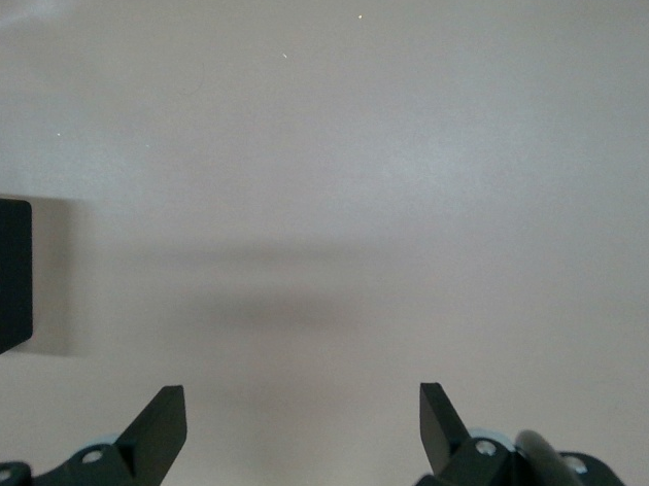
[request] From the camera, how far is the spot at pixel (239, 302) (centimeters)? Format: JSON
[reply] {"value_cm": 60.5}
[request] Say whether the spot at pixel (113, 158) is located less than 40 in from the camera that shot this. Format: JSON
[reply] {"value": true}
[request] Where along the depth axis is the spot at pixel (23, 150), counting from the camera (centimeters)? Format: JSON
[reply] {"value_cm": 61.2}
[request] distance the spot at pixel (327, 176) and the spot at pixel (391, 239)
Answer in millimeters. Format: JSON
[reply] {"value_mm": 130}
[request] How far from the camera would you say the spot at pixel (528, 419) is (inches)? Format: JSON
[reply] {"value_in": 23.0}
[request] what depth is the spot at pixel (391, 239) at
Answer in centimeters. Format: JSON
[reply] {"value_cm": 57.6}
